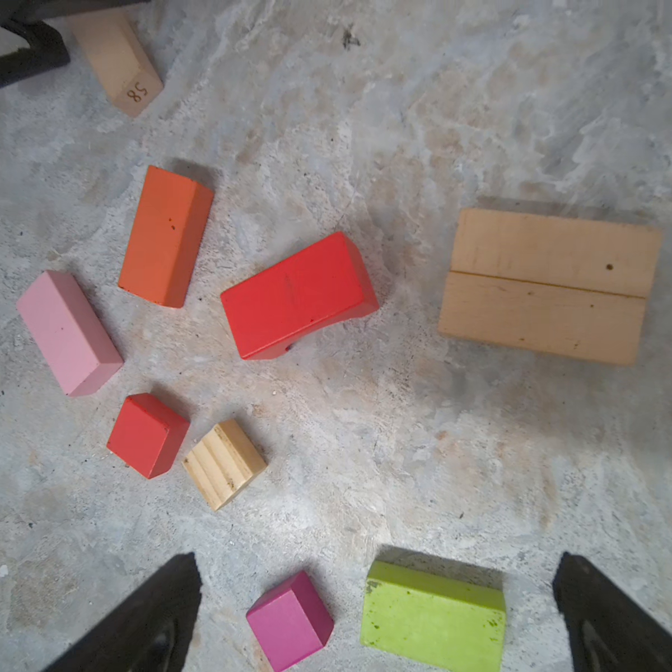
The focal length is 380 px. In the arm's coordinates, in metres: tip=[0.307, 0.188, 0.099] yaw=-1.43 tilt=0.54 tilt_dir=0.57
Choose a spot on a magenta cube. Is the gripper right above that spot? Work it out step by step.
Magenta cube: pixel (291, 624)
Spot straight below the gripper: (415, 480)
Gap right in the image ≈ -0.058 m
Gap up in the image ≈ -0.062 m
Image right, in the arm's axes = (cos(yaw), sin(yaw)) = (cos(-1.43), sin(-1.43)) = (0.140, -0.990)
Image up, in the arm's axes = (-sin(yaw), cos(yaw)) = (0.990, 0.140)
Move = gap right · image right + gap up · image up = -0.058 · (0.140, -0.990) + (-0.062) · (0.990, 0.140) = (-0.069, 0.049) m
New position = tip + move = (0.307, 0.188) + (-0.069, 0.049) = (0.238, 0.237) m
Length of the move = √((-0.069)² + 0.049²) = 0.085 m
Lined up (within 0.02 m)? 0.085 ≥ 0.02, so no
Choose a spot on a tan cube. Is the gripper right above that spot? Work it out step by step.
Tan cube: pixel (224, 463)
Spot straight below the gripper: (415, 480)
Gap right in the image ≈ -0.091 m
Gap up in the image ≈ 0.007 m
Image right, in the arm's axes = (cos(yaw), sin(yaw)) = (cos(-1.43), sin(-1.43)) = (0.140, -0.990)
Image up, in the arm's axes = (-sin(yaw), cos(yaw)) = (0.990, 0.140)
Move = gap right · image right + gap up · image up = -0.091 · (0.140, -0.990) + 0.007 · (0.990, 0.140) = (-0.006, 0.091) m
New position = tip + move = (0.307, 0.188) + (-0.006, 0.091) = (0.301, 0.279) m
Length of the move = √((-0.006)² + 0.091²) = 0.091 m
Lined up (within 0.02 m)? 0.091 ≥ 0.02, so no
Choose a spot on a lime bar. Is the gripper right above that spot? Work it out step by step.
Lime bar: pixel (433, 619)
Spot straight below the gripper: (415, 480)
Gap right in the image ≈ 0.009 m
Gap up in the image ≈ -0.053 m
Image right, in the arm's axes = (cos(yaw), sin(yaw)) = (cos(-1.43), sin(-1.43)) = (0.140, -0.990)
Image up, in the arm's axes = (-sin(yaw), cos(yaw)) = (0.990, 0.140)
Move = gap right · image right + gap up · image up = 0.009 · (0.140, -0.990) + (-0.053) · (0.990, 0.140) = (-0.051, -0.016) m
New position = tip + move = (0.307, 0.188) + (-0.051, -0.016) = (0.256, 0.172) m
Length of the move = √((-0.051)² + (-0.016)²) = 0.053 m
Lined up (within 0.02 m)? 0.053 ≥ 0.02, so no
